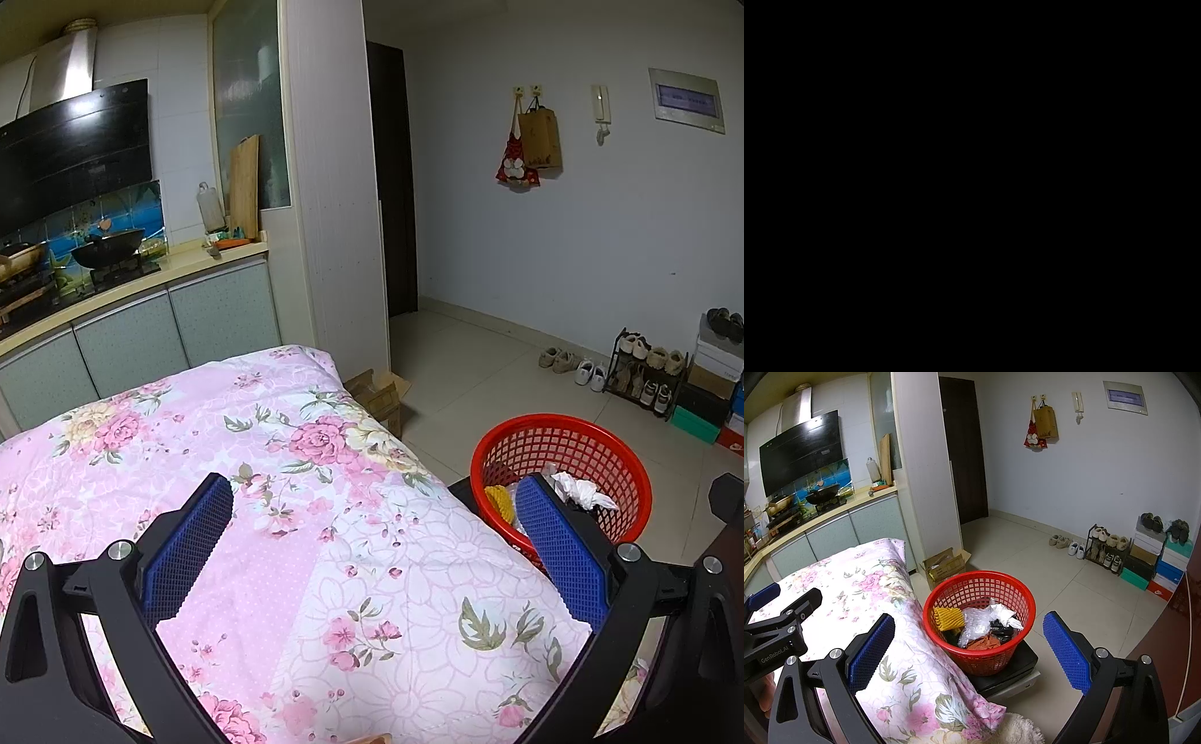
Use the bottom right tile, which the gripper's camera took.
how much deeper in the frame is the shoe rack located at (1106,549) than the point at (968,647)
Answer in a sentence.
Along the viewing axis, the shoe rack located at (1106,549) lies beyond the point at (968,647) by 0.97 m.
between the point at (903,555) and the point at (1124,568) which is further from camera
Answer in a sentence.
Of the pair the point at (903,555) and the point at (1124,568), the one farther out is the point at (1124,568).
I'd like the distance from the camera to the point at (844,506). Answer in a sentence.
As far as I can tell, the point at (844,506) is 1.01 m from the camera.
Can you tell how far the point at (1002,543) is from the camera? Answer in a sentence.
The camera is separated from the point at (1002,543) by 1.90 m.
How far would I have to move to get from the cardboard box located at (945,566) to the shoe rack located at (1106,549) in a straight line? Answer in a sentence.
The vector from the cardboard box located at (945,566) to the shoe rack located at (1106,549) has a length of 1.36 m.
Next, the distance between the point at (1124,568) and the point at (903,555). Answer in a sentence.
distance from the point at (1124,568) to the point at (903,555) is roughly 1.62 m
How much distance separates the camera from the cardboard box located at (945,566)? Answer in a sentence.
From the viewpoint of this photo, the cardboard box located at (945,566) is 1.22 m away.
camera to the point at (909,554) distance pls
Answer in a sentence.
Measured from the camera, the point at (909,554) is 1.48 m away.
